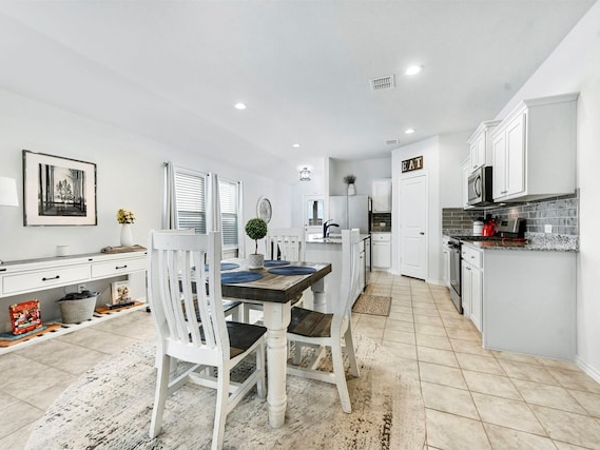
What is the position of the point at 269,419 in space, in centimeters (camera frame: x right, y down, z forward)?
(-18, 110, 157)

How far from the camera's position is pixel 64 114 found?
10.2 feet

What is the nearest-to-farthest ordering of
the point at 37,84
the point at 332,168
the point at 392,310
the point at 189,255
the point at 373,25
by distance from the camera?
1. the point at 189,255
2. the point at 373,25
3. the point at 37,84
4. the point at 392,310
5. the point at 332,168

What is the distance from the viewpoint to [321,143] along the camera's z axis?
551cm

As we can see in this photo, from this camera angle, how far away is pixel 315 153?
6.28m

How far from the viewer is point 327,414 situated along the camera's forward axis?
1.65 meters

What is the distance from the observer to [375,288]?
4.89 meters

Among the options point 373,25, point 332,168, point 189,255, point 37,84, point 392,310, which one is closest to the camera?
point 189,255

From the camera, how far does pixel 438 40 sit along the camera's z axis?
94.3 inches

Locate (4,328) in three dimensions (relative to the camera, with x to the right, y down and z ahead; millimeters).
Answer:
(-2951, 1031, 2678)

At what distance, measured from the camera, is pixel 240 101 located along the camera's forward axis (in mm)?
3406

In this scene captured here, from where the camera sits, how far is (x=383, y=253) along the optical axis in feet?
21.7

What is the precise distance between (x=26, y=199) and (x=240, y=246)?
159 inches

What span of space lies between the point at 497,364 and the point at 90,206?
452 centimetres

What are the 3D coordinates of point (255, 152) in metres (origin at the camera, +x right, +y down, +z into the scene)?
(-0.91, -1.47, 5.61)

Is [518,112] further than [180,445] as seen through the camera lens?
Yes

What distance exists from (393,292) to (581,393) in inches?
107

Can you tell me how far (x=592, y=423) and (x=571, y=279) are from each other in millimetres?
1104

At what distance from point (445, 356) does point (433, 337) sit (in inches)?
16.2

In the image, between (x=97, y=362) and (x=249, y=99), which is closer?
(x=97, y=362)

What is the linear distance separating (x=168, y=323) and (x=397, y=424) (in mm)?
1377

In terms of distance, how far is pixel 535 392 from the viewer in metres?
1.91
